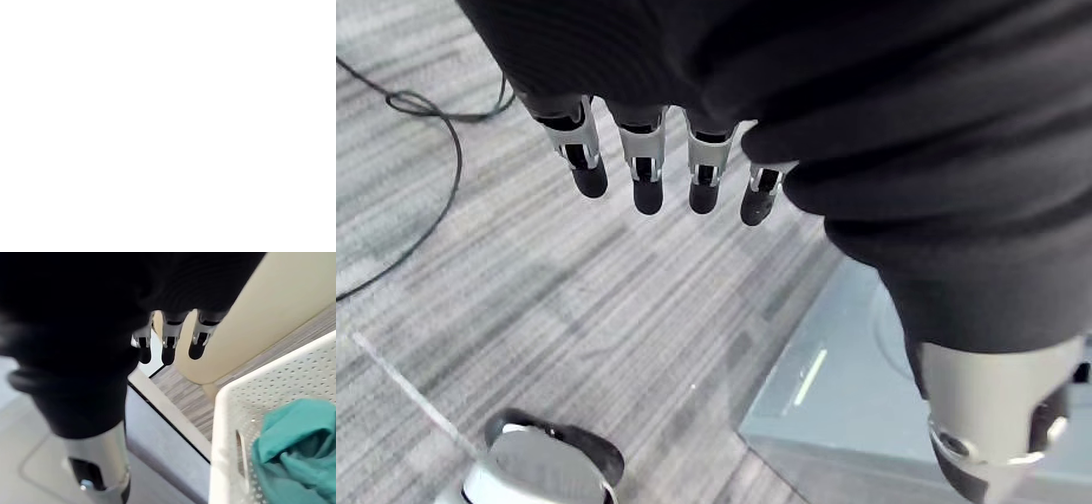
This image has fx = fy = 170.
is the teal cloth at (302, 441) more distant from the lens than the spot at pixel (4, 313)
yes

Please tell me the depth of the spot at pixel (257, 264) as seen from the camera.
0.061 m

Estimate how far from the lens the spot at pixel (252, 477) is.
0.197 m

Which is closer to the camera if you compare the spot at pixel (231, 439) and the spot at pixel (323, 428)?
the spot at pixel (323, 428)

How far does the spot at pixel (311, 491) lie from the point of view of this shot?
0.153 m

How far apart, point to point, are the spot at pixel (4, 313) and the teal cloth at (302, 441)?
0.257 m

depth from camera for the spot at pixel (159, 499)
0.365 m

